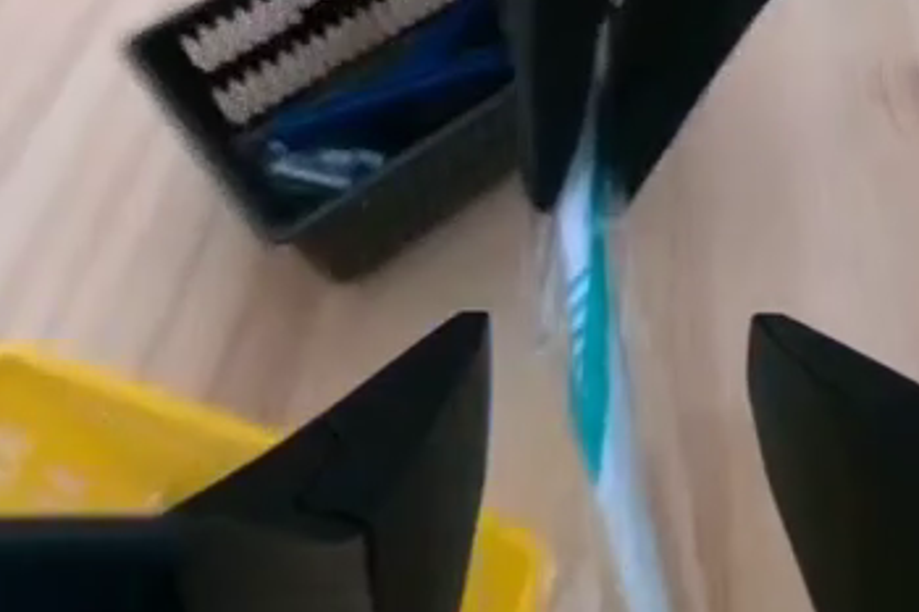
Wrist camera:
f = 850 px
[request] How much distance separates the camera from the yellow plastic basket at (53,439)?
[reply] The z-distance from the camera to the yellow plastic basket at (53,439) is 22.2 centimetres.
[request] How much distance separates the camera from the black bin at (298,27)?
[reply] The z-distance from the camera to the black bin at (298,27) is 31.4 centimetres.
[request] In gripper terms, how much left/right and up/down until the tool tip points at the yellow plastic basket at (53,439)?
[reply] Lining the jaws up with the yellow plastic basket at (53,439) requires a translation of 14.0 centimetres left and 7.7 centimetres down.
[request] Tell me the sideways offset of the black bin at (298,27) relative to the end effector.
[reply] The horizontal offset in the image from the tool tip to the black bin at (298,27) is 10.3 centimetres left.
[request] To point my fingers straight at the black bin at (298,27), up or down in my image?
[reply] In image space, the end effector points at the black bin at (298,27) after moving up.
